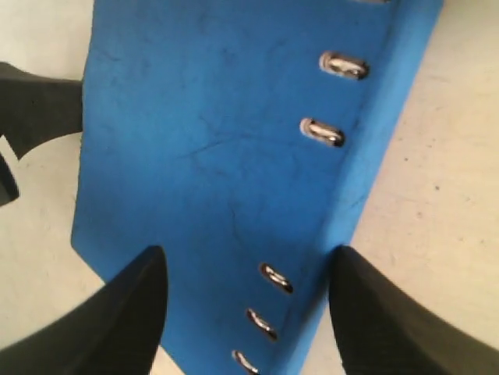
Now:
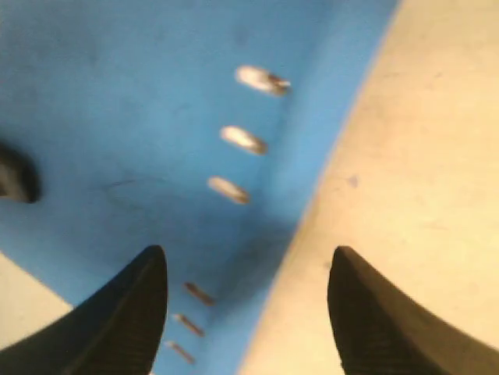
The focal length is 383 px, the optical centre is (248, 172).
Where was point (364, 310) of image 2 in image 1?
on the gripper
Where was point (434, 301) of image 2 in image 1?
hidden
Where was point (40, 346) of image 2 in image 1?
on the gripper
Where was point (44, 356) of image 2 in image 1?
on the gripper
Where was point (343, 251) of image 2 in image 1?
on the gripper
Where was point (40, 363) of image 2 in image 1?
on the gripper
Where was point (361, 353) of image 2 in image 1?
on the gripper
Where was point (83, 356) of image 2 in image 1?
on the gripper
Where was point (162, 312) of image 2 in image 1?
on the gripper
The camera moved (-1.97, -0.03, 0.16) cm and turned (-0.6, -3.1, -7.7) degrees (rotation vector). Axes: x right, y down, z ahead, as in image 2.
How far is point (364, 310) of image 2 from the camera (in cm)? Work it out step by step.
Match in image 1: it moves with the camera, so can't triangulate
Depth by eye ≈ 8.4 cm
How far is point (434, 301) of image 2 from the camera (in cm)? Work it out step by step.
Match in image 1: hidden, so can't triangulate
Depth by eye ≈ 13.0 cm
